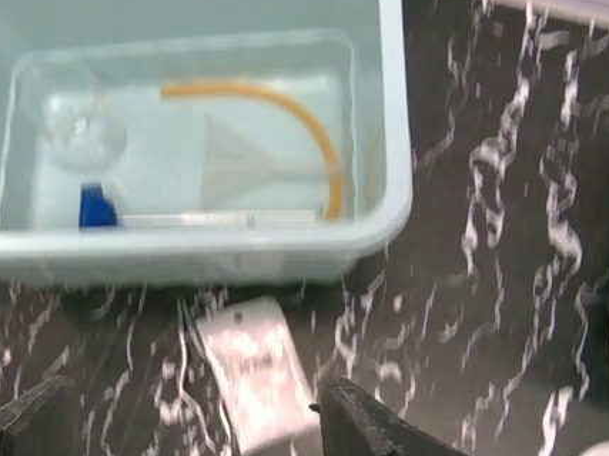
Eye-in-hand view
Would it be wrong to say the part of the teal bin seen at [32, 43] is in the left half of the picture? Answer in JSON. Answer: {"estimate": "no"}
Of the left or right border of the picture, which does the teal bin seen at [32, 43] sit nearer to? Answer in JSON. Answer: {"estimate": "left"}
